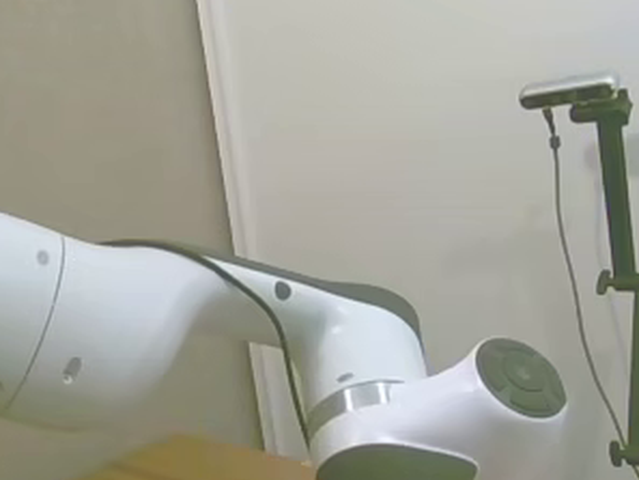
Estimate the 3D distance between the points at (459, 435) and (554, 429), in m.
0.065
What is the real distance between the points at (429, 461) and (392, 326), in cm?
11.3
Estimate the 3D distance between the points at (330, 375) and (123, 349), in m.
0.187
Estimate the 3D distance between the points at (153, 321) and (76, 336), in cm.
4.8
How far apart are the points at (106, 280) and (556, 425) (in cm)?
30.9
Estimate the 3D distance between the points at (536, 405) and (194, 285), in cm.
23.3
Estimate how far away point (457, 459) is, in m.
0.563
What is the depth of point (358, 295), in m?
0.632
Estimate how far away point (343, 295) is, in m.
0.629
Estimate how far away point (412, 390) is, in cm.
56.7
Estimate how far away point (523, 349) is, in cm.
57.8
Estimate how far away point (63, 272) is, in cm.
44.4
